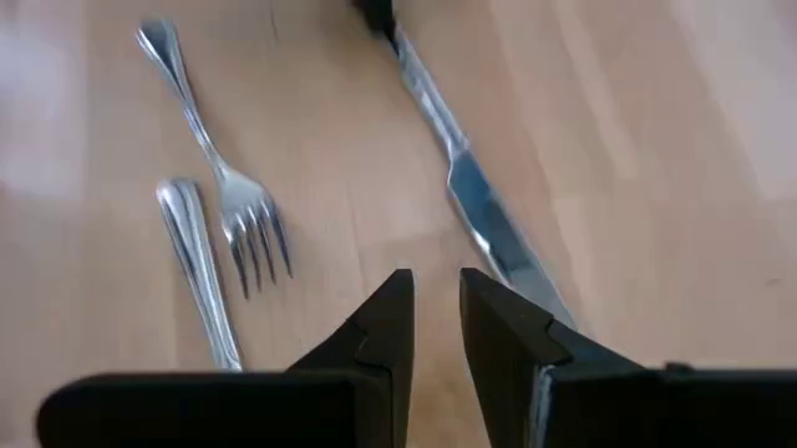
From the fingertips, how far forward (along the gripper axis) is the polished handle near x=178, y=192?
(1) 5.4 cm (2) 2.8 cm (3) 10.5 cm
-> (3)
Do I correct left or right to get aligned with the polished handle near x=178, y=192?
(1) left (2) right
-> (1)
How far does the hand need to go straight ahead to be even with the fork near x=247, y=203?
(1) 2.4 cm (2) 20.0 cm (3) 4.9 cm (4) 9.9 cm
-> (4)
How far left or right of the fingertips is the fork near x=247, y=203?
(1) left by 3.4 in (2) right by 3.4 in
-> (1)
